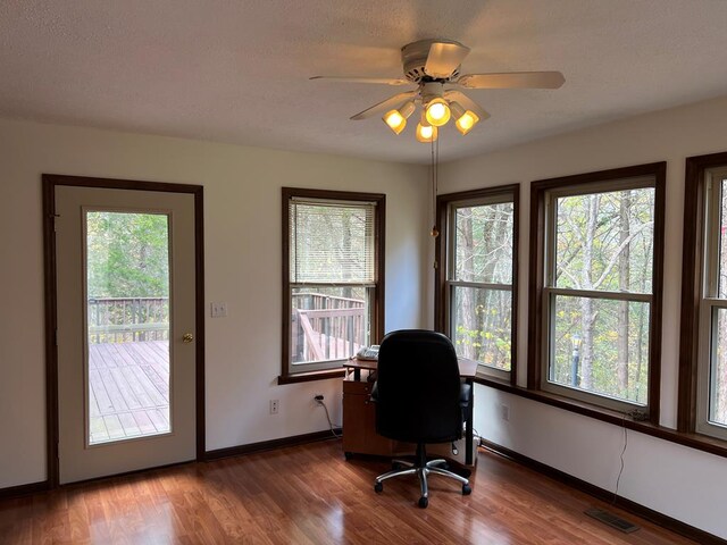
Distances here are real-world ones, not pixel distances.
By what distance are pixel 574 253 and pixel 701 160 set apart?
3.26ft

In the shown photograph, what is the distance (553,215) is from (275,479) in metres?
2.68

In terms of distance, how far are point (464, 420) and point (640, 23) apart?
2495 mm

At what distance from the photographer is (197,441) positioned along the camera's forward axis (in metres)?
3.77

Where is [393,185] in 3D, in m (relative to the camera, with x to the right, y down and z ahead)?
(0.27, -0.77, 4.57)

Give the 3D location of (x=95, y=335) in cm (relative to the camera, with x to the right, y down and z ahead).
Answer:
(-177, 42, 342)

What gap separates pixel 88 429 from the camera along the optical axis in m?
3.41

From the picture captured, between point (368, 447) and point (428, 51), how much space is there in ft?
9.48

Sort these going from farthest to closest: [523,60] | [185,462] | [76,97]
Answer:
[185,462]
[76,97]
[523,60]

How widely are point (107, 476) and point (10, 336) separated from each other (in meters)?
1.12

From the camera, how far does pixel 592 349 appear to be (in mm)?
3436

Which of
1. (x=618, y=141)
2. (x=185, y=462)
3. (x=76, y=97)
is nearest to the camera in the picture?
(x=76, y=97)

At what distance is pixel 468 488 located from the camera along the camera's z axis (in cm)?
327

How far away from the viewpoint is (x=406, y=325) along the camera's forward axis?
185 inches

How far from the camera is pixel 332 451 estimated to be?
4.04 metres

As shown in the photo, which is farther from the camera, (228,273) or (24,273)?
(228,273)

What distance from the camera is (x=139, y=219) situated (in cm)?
352

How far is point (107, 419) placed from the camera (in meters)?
3.49

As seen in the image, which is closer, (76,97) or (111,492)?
(76,97)

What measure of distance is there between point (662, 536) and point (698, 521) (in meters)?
0.20

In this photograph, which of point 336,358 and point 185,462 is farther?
point 336,358

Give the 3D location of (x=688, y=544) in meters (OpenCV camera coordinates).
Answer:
(1.71, 1.43, 2.72)

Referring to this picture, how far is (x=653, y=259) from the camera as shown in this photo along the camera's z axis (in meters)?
2.98
